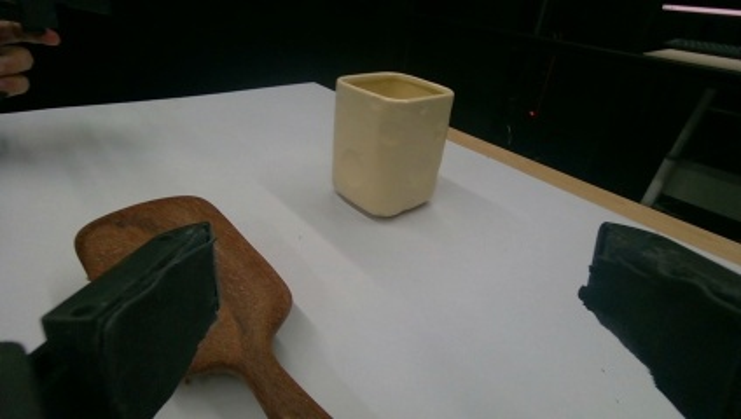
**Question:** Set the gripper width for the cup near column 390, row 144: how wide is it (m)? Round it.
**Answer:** 0.10 m

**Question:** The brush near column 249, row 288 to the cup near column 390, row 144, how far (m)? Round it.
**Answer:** 0.16 m

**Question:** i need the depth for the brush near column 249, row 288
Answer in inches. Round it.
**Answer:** 8 in

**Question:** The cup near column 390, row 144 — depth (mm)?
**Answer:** 301 mm

